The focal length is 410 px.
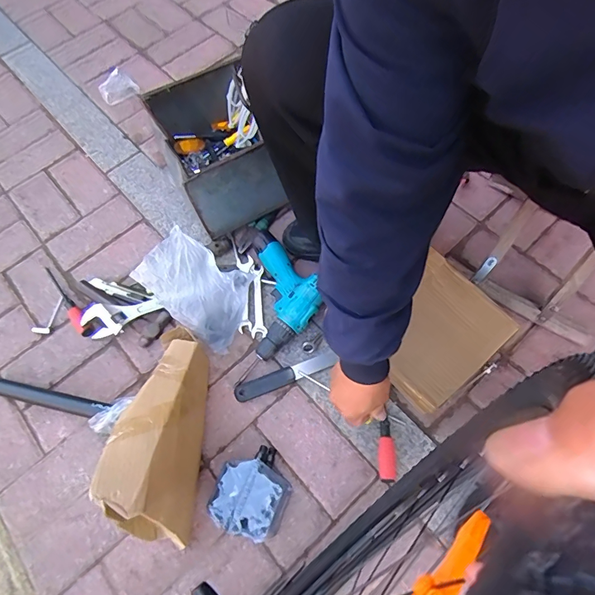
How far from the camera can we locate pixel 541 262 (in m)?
0.78

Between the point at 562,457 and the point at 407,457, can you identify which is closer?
the point at 562,457

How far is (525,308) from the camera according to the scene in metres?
0.72

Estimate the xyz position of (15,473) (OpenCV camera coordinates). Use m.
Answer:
(-0.471, 0.293, 0.683)

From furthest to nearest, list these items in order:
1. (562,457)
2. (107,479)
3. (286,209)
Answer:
(286,209), (107,479), (562,457)

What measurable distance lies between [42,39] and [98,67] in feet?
0.64

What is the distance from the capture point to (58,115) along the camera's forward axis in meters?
1.03

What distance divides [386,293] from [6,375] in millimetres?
711

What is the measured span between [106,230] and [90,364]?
0.30m

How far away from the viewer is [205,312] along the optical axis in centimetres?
70.7

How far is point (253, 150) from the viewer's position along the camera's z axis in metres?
0.70

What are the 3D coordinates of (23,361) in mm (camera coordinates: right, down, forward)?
(-512, 120, 764)

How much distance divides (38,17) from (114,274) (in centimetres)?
94.1

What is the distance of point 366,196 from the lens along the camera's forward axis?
1.173 feet

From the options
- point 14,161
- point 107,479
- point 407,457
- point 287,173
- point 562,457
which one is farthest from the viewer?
point 14,161

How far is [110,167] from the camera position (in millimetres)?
961

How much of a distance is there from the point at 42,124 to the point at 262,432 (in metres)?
0.94

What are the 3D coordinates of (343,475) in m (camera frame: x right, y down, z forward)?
(0.073, 0.283, 0.650)

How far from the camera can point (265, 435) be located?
27.18 inches

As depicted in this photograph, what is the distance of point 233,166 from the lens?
0.71 m

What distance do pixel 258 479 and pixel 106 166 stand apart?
2.564 feet

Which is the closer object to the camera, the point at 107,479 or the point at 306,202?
the point at 107,479
